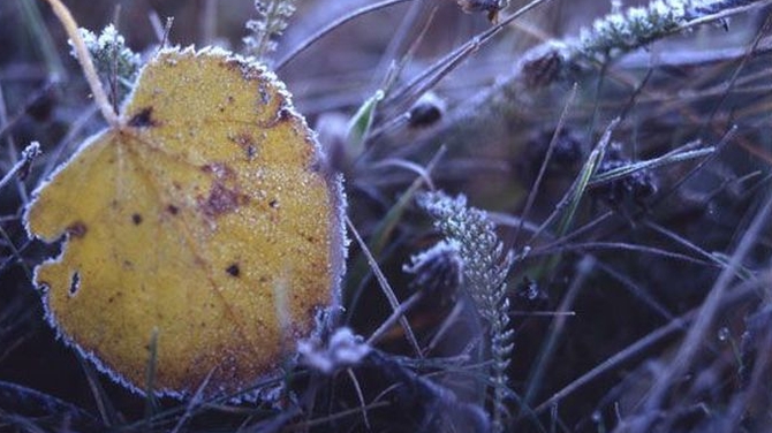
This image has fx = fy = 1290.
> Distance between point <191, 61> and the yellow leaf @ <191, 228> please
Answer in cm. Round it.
They're about 3 cm apart.
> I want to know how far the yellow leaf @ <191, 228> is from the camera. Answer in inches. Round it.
Roughly 8 in from the viewpoint.
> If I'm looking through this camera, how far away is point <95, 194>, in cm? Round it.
The camera is 21 cm from point <95, 194>.
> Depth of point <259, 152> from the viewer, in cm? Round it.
Estimated at 21 cm.
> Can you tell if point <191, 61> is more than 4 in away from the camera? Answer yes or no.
yes
